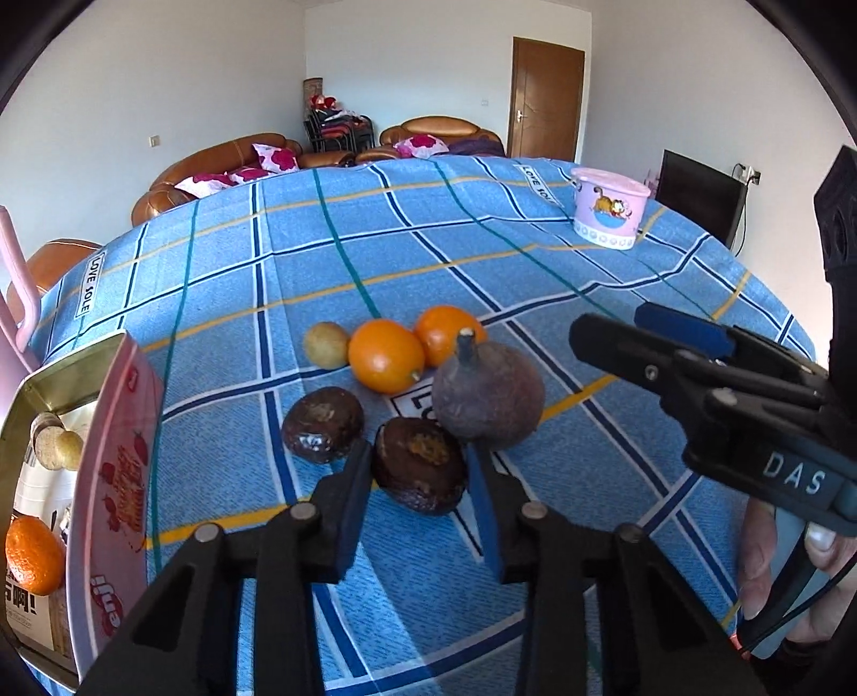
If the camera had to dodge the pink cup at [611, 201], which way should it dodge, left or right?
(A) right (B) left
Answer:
(B)
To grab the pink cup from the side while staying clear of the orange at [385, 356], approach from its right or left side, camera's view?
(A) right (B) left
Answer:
(A)
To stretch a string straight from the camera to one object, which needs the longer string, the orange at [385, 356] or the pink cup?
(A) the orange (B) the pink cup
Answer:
(B)
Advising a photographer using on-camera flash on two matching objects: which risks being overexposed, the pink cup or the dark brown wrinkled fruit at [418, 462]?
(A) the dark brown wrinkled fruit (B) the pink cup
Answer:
(A)
